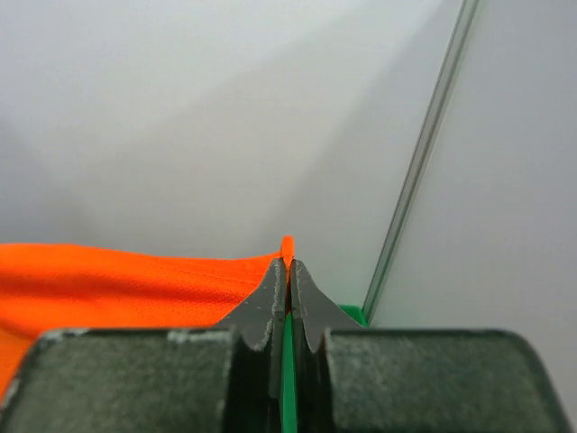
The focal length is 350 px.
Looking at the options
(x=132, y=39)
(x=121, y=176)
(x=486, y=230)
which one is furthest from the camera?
(x=121, y=176)

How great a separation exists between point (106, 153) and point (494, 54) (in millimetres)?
784

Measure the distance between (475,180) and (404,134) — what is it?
22.3 cm

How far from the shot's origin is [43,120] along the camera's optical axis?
2.442 feet

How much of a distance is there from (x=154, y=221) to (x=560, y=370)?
32.19 inches

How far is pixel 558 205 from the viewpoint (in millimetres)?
417

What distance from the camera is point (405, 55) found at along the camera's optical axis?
2.242 ft

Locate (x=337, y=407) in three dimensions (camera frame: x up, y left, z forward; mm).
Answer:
(-17, -4, 31)

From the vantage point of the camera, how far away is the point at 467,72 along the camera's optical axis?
0.649 m

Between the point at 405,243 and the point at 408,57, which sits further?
the point at 405,243

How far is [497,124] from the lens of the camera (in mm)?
545

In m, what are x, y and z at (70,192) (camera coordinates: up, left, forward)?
(0.066, 0.526, 0.831)

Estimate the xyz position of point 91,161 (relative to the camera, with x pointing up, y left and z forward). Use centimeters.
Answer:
(13.4, 45.3, 79.1)

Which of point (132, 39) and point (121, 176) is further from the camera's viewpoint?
point (121, 176)

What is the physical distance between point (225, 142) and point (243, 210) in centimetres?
17.1

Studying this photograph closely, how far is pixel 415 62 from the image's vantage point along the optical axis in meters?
0.690

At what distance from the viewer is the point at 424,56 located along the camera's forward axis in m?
0.684

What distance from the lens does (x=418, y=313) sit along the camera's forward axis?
0.716 m

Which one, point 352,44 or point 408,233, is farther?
point 408,233

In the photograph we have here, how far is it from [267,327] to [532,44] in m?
0.600

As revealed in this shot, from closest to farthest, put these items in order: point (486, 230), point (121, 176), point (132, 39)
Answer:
1. point (486, 230)
2. point (132, 39)
3. point (121, 176)

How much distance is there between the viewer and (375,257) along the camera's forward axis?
926 millimetres

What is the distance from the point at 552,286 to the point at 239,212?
631 millimetres
